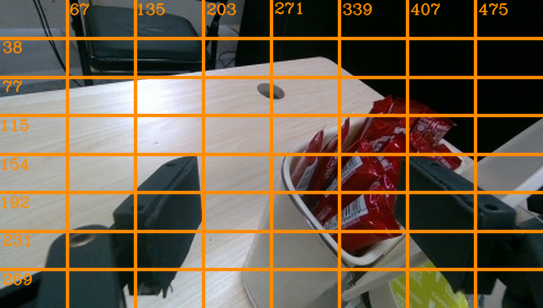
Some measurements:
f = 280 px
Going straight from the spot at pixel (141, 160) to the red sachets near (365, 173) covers 24 centimeters.
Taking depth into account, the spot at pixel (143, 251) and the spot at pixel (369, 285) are 9 centimeters apart.
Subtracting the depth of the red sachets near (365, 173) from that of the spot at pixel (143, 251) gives -9 centimeters.
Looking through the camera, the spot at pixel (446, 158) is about 21 centimeters away.
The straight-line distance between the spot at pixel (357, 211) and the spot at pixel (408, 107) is 11 centimeters.
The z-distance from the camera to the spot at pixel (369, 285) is 12 centimeters.
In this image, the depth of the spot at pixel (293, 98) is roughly 48 centimeters.
